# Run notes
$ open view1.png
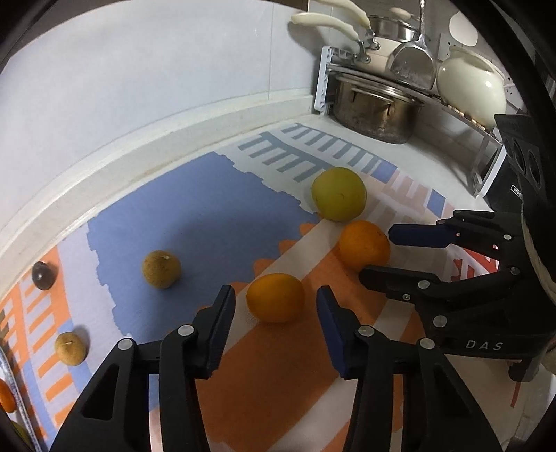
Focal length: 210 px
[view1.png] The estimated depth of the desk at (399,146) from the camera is 352 mm.
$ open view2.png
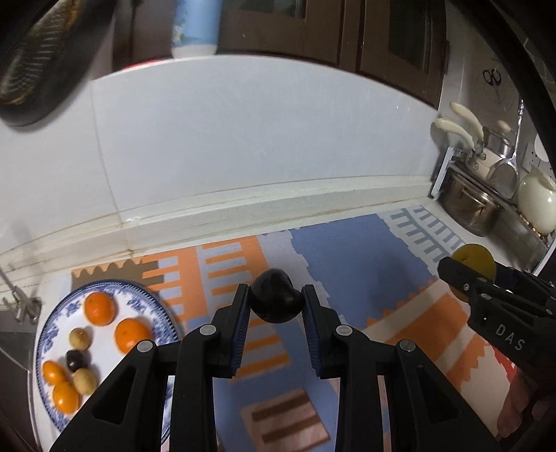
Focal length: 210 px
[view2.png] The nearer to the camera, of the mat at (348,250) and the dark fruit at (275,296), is the dark fruit.
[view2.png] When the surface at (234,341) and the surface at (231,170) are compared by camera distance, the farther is the surface at (231,170).
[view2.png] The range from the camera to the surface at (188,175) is 252 mm.
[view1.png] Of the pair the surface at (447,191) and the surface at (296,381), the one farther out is the surface at (447,191).
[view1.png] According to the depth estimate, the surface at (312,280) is 151 mm from the camera.
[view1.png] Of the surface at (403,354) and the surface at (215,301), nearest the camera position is the surface at (403,354).
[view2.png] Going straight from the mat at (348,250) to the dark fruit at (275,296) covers 220 mm.
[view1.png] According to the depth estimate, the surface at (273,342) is 120 mm from the camera.
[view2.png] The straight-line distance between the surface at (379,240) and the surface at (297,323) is 203 mm.
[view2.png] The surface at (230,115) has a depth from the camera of 224 mm.
